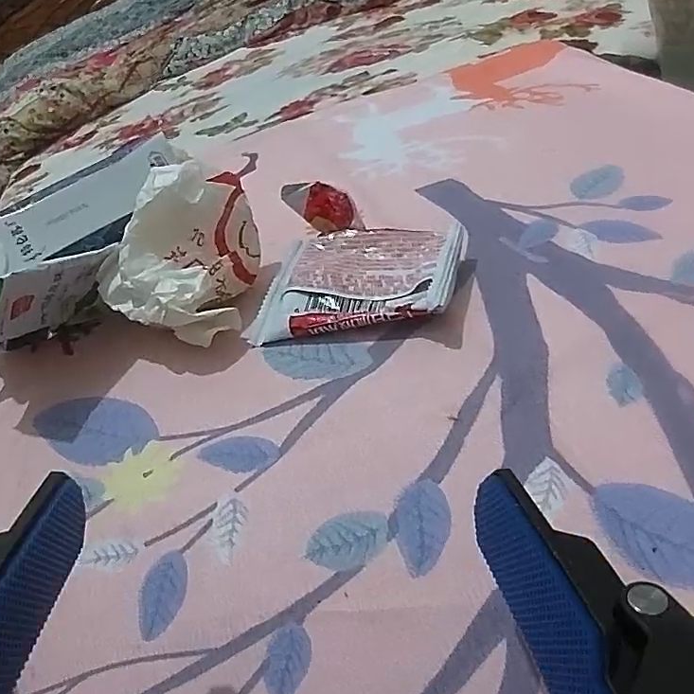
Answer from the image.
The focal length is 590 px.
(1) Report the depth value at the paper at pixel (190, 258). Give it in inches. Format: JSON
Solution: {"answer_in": 10.0}
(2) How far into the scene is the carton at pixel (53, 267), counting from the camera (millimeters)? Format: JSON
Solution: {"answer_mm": 246}
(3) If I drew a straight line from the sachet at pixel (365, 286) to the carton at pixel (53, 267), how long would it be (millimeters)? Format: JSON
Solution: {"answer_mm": 137}
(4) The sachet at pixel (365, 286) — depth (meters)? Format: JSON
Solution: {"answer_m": 0.237}
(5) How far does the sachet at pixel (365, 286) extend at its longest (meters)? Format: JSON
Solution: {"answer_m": 0.086}
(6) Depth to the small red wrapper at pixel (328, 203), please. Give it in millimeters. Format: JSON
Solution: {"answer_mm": 269}
